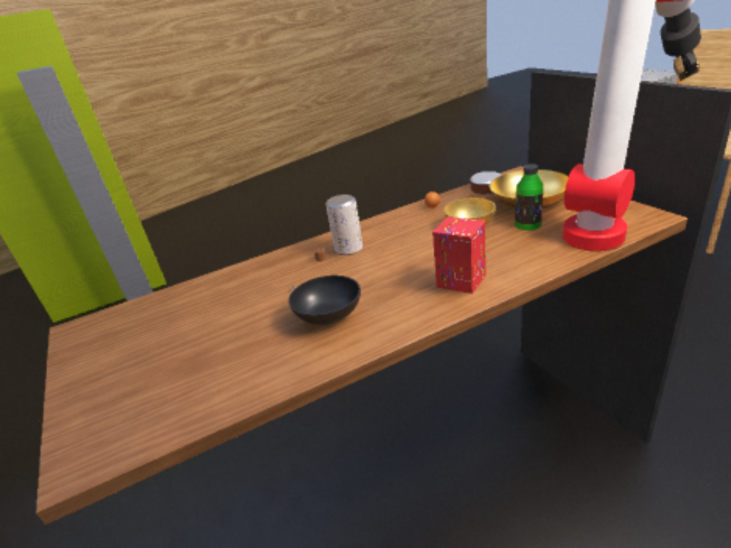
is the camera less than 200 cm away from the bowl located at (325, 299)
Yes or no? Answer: yes
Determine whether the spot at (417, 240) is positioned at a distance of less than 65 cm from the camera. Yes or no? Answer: no
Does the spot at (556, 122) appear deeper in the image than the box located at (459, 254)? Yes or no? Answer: yes
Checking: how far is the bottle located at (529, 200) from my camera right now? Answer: 107.9 cm
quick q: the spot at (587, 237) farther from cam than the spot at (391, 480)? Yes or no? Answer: no
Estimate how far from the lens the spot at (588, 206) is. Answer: 97.4 cm
